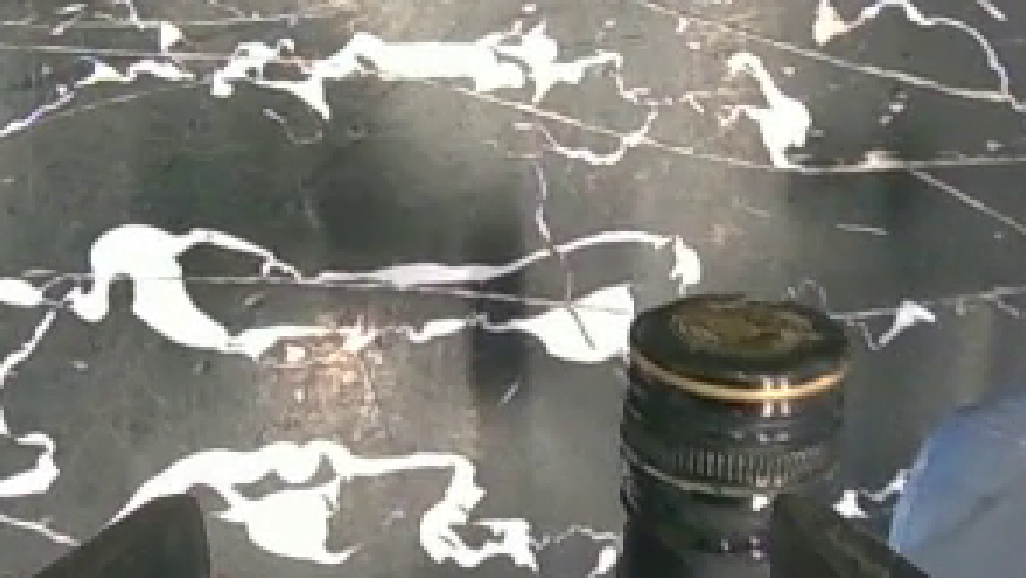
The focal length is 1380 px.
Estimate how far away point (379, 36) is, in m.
0.218
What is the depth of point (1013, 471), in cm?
21.2
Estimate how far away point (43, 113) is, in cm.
20.9
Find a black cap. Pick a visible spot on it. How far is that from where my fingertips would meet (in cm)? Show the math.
Where the fingertips would meet: pixel (482, 526), depth ≈ 14.9 cm
Black cap: pixel (730, 380), depth ≈ 16.9 cm
Ahead = object depth - fingertip depth = 16.9 - 14.9 = 2.0 cm
Right of the fingertips ≈ 3.0 cm
Down from the fingertips ≈ -1.5 cm
Distance = sqrt(ahead^2 + right^2 + down^2) = sqrt(2.0^2 + 3.0^2 + (-1.5)^2) = 3.9 cm
